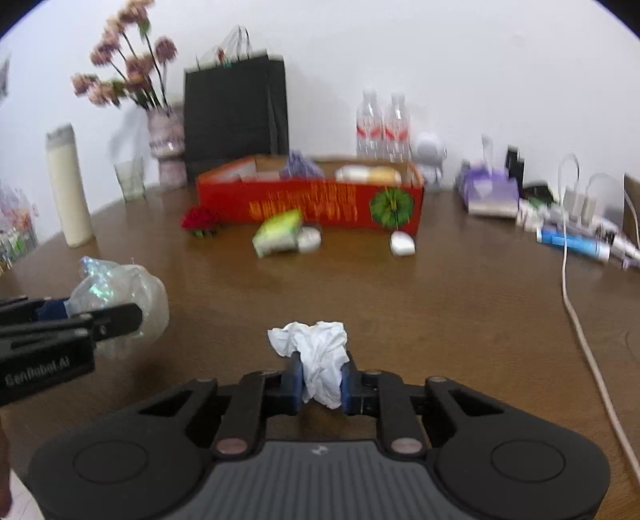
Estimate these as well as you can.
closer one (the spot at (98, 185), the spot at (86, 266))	The spot at (86, 266)
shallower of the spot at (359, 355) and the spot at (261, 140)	The spot at (359, 355)
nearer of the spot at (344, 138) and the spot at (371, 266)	The spot at (371, 266)
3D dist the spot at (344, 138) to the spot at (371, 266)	19.7 in
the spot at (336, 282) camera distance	11.2 in
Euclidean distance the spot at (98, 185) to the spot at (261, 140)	32.6 in
